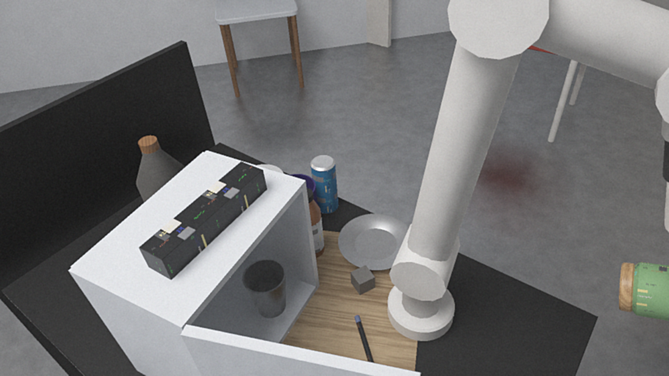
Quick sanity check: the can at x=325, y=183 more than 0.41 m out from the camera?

Yes.

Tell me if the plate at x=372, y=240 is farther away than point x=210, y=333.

Yes.

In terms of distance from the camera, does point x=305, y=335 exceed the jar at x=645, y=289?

Yes.

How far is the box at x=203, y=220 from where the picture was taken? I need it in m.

Approximately 0.628 m.

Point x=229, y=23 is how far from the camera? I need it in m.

Approximately 2.456 m.

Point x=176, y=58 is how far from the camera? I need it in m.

Approximately 1.146 m.

